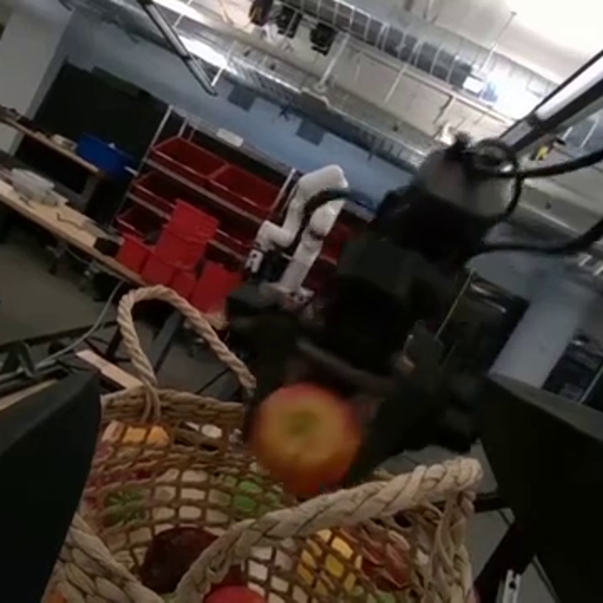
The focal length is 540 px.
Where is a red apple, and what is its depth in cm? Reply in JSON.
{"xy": [307, 432], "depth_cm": 29.1}
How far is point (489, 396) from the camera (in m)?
0.103
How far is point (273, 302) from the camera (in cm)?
36.3
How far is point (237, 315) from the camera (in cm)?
38.4
